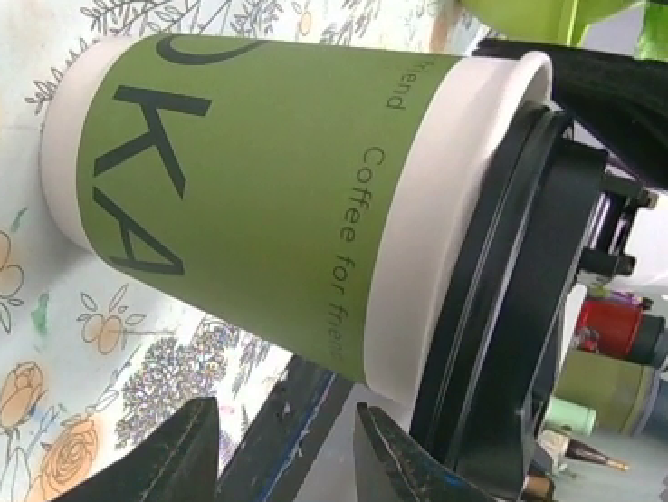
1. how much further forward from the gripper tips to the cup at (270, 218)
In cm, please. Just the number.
2.9
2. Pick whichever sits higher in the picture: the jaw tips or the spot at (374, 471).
the jaw tips
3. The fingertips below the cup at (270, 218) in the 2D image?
yes
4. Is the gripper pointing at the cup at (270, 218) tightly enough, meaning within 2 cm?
no
